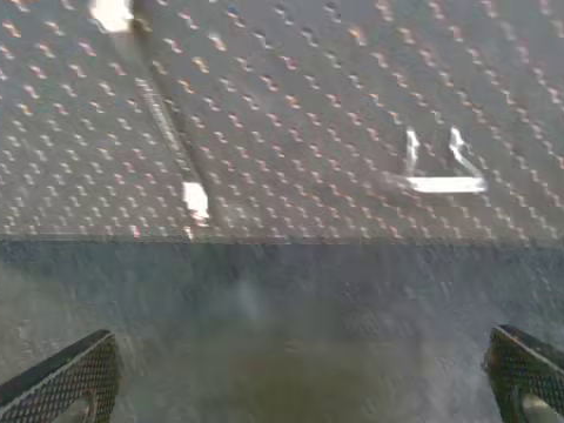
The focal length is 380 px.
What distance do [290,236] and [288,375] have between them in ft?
0.384

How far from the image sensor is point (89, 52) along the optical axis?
0.740 feet

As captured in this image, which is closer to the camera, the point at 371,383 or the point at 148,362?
the point at 371,383

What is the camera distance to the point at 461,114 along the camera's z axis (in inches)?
9.08

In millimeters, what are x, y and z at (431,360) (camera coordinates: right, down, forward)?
(108, 108, 271)

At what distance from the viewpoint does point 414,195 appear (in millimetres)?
287

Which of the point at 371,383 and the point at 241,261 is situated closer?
the point at 371,383

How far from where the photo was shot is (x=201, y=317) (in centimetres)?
30.9

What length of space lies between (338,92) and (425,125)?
0.199 ft

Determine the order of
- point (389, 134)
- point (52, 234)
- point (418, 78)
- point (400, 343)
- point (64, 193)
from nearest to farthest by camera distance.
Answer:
point (418, 78)
point (389, 134)
point (400, 343)
point (64, 193)
point (52, 234)

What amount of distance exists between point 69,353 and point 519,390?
9.8 cm

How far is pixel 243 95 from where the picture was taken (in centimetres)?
23.8

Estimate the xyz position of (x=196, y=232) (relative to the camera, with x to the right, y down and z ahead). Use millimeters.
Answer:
(-77, 19, 349)

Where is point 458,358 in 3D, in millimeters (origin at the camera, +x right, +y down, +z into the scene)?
(128, 106, 269)

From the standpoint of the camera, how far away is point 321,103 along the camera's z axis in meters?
0.236

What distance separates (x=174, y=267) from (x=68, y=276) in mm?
97

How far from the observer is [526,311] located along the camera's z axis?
28.2 cm

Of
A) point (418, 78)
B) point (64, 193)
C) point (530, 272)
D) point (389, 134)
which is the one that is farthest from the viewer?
point (64, 193)

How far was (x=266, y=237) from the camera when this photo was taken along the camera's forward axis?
346mm

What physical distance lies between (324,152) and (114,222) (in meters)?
0.208

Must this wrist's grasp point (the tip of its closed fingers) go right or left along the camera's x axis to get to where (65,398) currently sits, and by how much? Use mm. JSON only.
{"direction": "left", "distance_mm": 50}

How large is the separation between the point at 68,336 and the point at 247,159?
20.6cm

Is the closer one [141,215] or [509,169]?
[509,169]

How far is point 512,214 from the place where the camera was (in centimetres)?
29.2

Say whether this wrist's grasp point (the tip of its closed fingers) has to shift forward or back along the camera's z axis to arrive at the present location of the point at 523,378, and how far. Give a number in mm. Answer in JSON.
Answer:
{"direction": "back", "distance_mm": 19}

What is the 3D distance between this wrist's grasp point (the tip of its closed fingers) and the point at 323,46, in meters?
0.171

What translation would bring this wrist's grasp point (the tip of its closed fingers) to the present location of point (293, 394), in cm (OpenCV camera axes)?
(0.4, 9.4, 17.2)
